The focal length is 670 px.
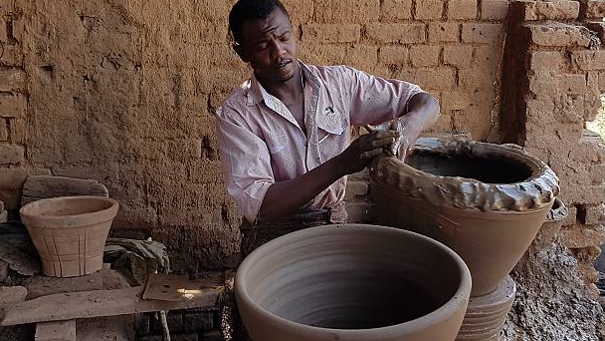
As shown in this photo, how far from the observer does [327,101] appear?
253cm

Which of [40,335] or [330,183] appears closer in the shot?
[330,183]

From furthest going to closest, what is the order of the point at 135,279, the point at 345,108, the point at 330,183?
the point at 135,279, the point at 345,108, the point at 330,183

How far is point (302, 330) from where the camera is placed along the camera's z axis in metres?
1.43

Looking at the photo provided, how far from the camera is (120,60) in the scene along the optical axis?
3200 mm

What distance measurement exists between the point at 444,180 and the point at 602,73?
70.5 inches

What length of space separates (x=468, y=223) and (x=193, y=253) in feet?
6.07

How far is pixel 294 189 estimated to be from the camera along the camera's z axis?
2.16m

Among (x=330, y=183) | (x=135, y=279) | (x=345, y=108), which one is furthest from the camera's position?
(x=135, y=279)

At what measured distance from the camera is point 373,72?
131 inches

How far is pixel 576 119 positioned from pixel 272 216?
187 centimetres

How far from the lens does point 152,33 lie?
3183 millimetres

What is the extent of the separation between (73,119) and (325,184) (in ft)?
5.42

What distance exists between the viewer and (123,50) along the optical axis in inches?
126

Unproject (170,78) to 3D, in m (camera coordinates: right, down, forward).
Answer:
(-0.64, -0.45, 3.23)

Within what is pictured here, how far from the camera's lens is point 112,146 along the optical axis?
329 centimetres

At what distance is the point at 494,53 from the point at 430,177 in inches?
64.8

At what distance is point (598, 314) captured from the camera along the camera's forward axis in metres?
3.05

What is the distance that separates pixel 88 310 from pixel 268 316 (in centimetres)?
153

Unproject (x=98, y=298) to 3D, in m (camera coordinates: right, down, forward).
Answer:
(-0.86, 0.54, 2.86)

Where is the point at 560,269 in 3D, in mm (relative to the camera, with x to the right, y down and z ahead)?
(1229, 470, 3200)

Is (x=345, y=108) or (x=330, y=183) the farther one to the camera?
(x=345, y=108)

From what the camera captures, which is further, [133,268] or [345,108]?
[133,268]
